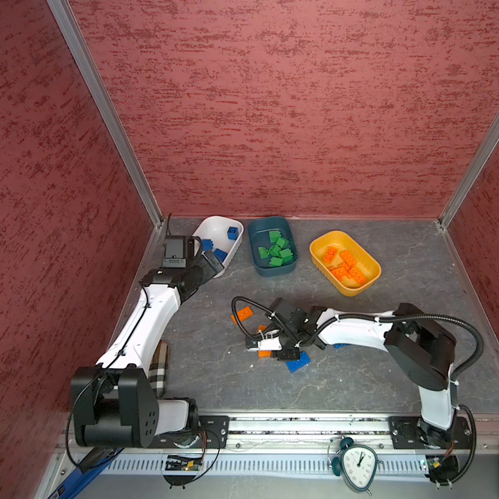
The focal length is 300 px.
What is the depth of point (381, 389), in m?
0.830
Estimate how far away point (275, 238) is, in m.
1.143
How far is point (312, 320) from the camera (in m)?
0.663
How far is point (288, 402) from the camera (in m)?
0.808
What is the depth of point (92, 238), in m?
0.869
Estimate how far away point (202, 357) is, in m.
0.884
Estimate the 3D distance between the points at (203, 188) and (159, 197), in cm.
19.3
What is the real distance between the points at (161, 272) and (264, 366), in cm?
43.7
